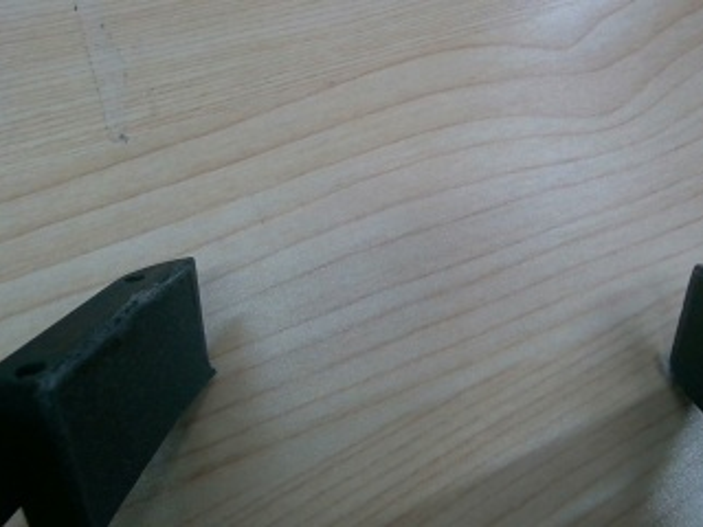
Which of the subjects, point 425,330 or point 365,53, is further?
point 365,53

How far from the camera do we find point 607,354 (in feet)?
0.358

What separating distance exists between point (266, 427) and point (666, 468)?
0.089m

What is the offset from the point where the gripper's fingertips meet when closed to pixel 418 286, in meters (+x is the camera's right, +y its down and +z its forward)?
(-0.003, -0.002, 0.004)

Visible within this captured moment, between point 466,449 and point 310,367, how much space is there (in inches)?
1.54

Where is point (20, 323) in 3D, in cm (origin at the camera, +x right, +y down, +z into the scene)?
(-7.5, 1.4, 11.5)

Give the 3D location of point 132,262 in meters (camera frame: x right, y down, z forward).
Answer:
(-0.052, 0.000, 0.119)

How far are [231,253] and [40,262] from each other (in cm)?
4.5

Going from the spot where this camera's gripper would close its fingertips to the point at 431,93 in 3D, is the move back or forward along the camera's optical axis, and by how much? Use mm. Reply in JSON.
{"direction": "forward", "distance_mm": 24}

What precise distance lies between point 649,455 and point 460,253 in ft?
0.206

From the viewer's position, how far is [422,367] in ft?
0.358

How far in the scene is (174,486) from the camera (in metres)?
0.102

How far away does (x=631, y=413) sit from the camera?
4.09 inches

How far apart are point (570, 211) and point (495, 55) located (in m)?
0.054

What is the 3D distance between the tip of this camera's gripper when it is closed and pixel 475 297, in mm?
11

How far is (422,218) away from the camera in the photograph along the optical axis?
0.122 m

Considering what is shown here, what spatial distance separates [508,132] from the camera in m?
0.131

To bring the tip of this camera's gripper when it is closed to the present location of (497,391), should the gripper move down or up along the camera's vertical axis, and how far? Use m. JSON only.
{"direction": "down", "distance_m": 0.022}

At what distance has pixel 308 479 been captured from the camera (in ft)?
0.332

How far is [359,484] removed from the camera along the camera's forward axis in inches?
3.96

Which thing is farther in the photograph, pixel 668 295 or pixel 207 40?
pixel 207 40

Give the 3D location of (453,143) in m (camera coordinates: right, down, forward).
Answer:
(0.028, -0.033, 0.130)

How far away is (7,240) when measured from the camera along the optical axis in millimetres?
122

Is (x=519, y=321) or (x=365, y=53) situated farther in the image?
(x=365, y=53)

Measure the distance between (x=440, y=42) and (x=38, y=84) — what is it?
0.114m
